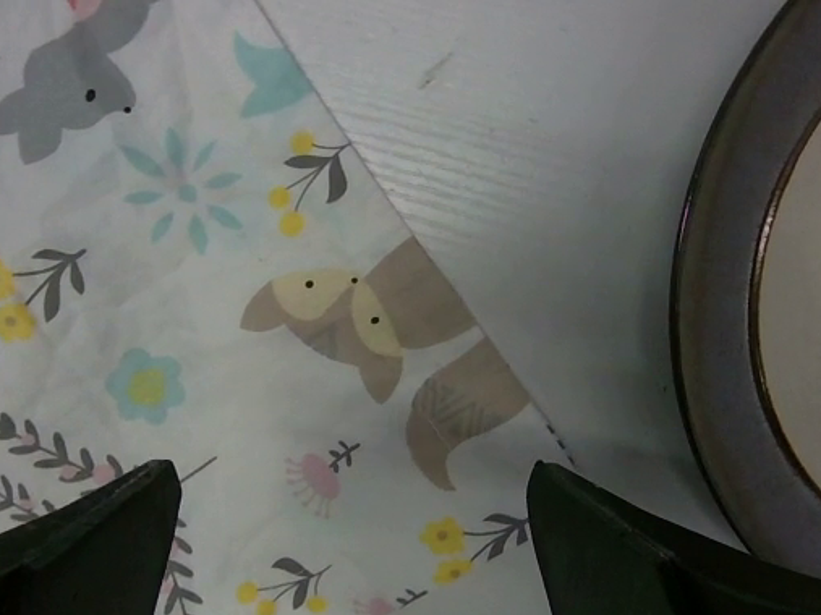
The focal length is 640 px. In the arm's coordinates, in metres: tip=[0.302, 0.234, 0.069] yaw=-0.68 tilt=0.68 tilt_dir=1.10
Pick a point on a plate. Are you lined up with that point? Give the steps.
Plate: at (734, 308)
Where the gripper would land if lowered vertically: (384, 412)
Gap right in the picture ≈ 0.096 m
Gap up in the picture ≈ 0.036 m
Picture right, in the arm's axes = (cos(yaw), sin(yaw)) = (cos(-0.68), sin(-0.68)) = (0.778, -0.629)
Picture up, in the arm's axes = (-sin(yaw), cos(yaw)) = (0.629, 0.778)
Move = gap right × picture right + gap up × picture up = 0.096 × (0.778, -0.629) + 0.036 × (0.629, 0.778) = (0.097, -0.032) m
Goal = tip + move = (0.302, 0.234) + (0.097, -0.032) = (0.399, 0.202) m
Length of the move = √(0.097² + (-0.032)²) = 0.102 m
Lined up (within 0.02 m)? 0.102 ≥ 0.02, so no
